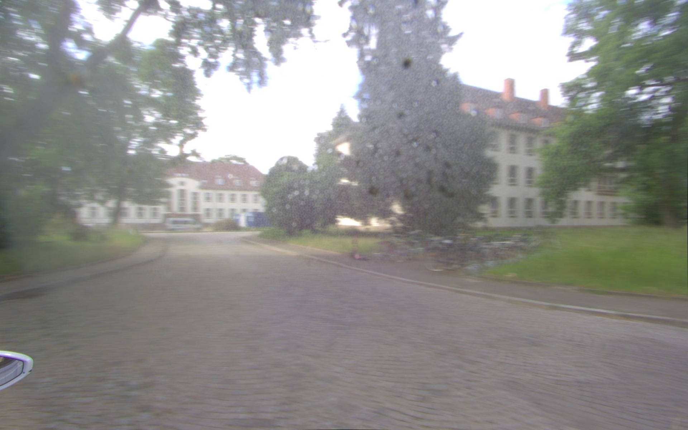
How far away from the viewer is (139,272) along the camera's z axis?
36.2ft

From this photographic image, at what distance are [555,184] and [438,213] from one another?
13.0m

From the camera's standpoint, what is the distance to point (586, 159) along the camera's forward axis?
29450 millimetres

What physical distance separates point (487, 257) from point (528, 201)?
1414 inches

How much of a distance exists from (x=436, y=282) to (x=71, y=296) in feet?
28.4

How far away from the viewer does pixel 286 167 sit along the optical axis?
29118 mm

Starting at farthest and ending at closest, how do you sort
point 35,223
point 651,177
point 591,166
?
point 651,177
point 591,166
point 35,223

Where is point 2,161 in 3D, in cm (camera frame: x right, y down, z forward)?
(-1120, -189, 1152)

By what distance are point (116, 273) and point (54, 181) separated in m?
28.5

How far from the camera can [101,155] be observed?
16483 millimetres

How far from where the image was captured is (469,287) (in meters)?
8.51

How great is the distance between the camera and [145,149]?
32639 millimetres

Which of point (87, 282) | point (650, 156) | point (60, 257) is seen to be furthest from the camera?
point (650, 156)

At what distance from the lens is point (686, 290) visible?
723 cm

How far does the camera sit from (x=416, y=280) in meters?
9.74

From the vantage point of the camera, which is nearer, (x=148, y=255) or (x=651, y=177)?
(x=148, y=255)

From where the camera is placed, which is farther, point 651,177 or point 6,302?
point 651,177

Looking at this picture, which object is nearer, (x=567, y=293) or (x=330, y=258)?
(x=567, y=293)

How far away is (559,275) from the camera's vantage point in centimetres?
878

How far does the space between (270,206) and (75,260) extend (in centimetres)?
1564

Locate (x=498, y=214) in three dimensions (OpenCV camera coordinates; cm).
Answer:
(1705, -78, 3882)

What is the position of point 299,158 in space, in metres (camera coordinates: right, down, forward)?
(-3.81, -5.14, 30.00)

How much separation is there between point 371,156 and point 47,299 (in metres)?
16.4
